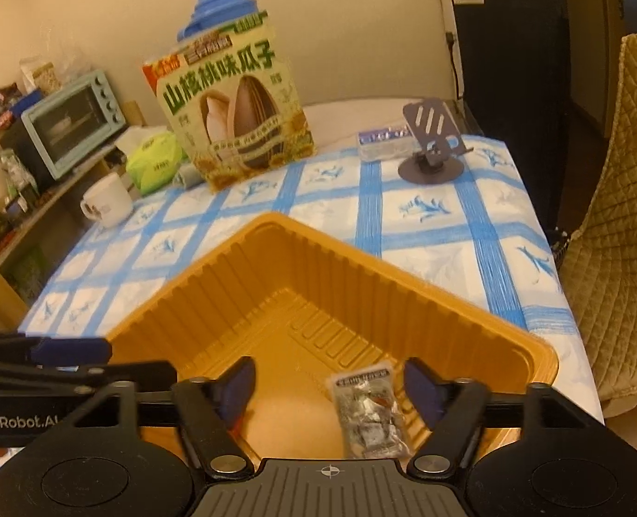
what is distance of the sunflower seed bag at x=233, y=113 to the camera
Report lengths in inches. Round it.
roughly 19 in
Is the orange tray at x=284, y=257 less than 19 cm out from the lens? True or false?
false
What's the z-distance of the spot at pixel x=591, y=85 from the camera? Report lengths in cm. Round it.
roughly 172 cm
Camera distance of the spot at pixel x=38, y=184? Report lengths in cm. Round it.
roughly 95 cm
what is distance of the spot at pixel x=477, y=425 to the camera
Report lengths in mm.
roughly 66 mm
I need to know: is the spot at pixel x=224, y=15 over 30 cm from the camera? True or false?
true
